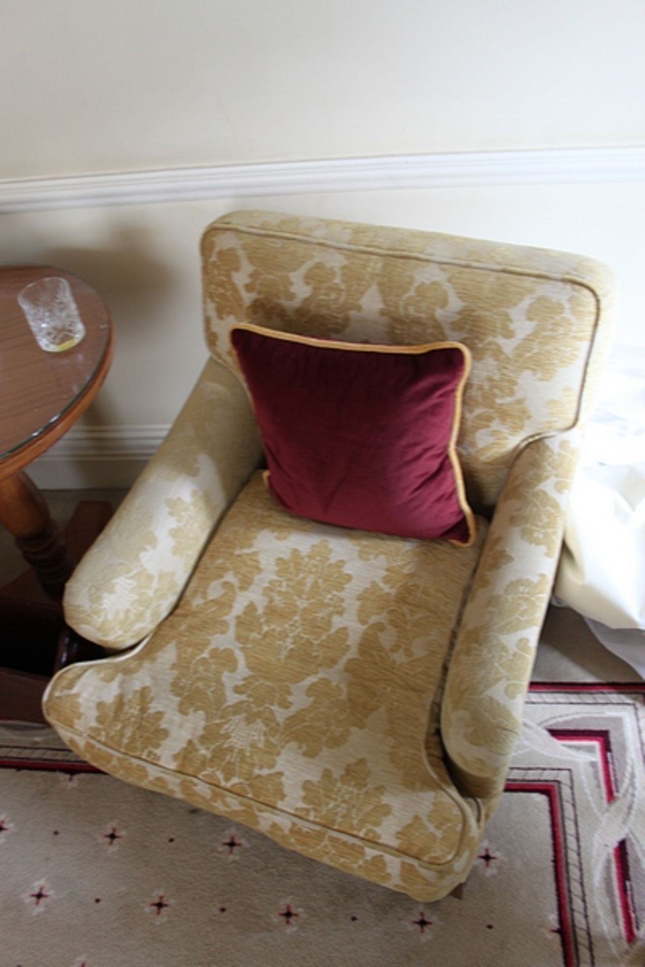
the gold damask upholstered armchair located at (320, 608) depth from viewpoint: 164 centimeters
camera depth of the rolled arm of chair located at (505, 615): 147 centimeters
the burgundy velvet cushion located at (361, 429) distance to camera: 157 centimeters
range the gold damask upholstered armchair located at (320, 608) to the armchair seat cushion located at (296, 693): 15 centimeters
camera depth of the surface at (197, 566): 174 centimeters
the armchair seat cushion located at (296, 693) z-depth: 156 centimeters
